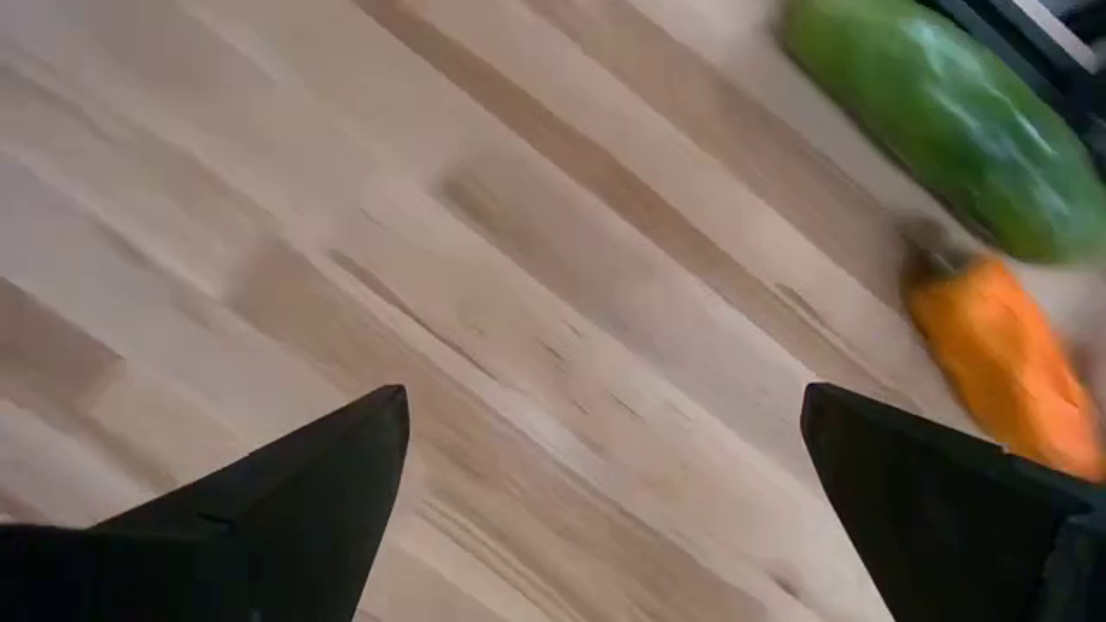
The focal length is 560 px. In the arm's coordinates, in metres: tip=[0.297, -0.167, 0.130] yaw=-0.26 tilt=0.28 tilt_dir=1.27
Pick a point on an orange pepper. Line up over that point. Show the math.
Orange pepper: at (1013, 361)
Spot straight below the gripper: (584, 328)
Offset right in the picture ≈ 0.173 m
Offset up in the picture ≈ -0.010 m
Picture right, in the arm's axes = (cos(yaw), sin(yaw)) = (cos(-0.26), sin(-0.26)) = (0.966, -0.257)
Picture up, in the arm's axes = (-sin(yaw), cos(yaw)) = (0.257, 0.966)
Move = offset right × picture right + offset up × picture up = 0.173 × (0.966, -0.257) + (-0.010) × (0.257, 0.966) = (0.165, -0.054) m
Target = tip + move = (0.297, -0.167) + (0.165, -0.054) = (0.462, -0.221) m
Distance to move = √(0.165² + (-0.054)²) = 0.174 m
Lined up already (within 0.02 m)? 0.174 ≥ 0.02, so no
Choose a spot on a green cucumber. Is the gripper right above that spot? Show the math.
Green cucumber: at (942, 113)
Spot straight below the gripper: (584, 328)
Offset right in the picture ≈ 0.131 m
Offset up in the picture ≈ 0.086 m
Picture right, in the arm's axes = (cos(yaw), sin(yaw)) = (cos(-0.26), sin(-0.26)) = (0.966, -0.257)
Picture up, in the arm's axes = (-sin(yaw), cos(yaw)) = (0.257, 0.966)
Move = offset right × picture right + offset up × picture up = 0.131 × (0.966, -0.257) + 0.086 × (0.257, 0.966) = (0.149, 0.049) m
Target = tip + move = (0.297, -0.167) + (0.149, 0.049) = (0.446, -0.118) m
Distance to move = √(0.149² + 0.049²) = 0.157 m
Lined up (within 0.02 m)? 0.157 ≥ 0.02, so no
